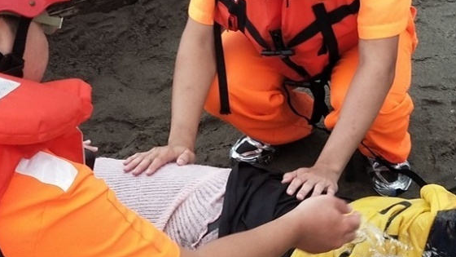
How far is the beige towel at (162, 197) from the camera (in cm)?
238.7
